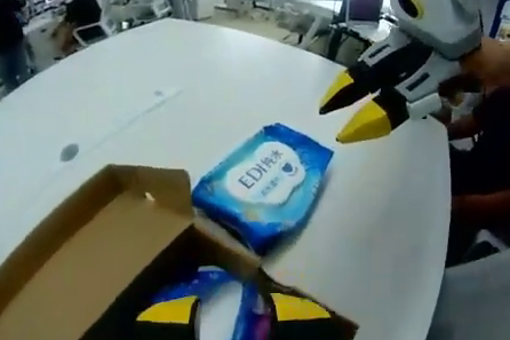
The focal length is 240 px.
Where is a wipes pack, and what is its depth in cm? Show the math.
Location: (262, 191)
Endpoints: (231, 154), (308, 212)
Apparent span = √((308 - 231)² + (212 - 154)²) = 96 px
Actual span ≈ 11.6 cm
Depth = focal length × actual span / apparent span = 240 × 11.6 / 96 = 29.0 cm
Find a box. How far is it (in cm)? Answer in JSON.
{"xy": [125, 237], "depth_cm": 20.1}
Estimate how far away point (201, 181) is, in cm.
26.7
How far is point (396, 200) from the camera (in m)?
0.315
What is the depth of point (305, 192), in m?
0.275
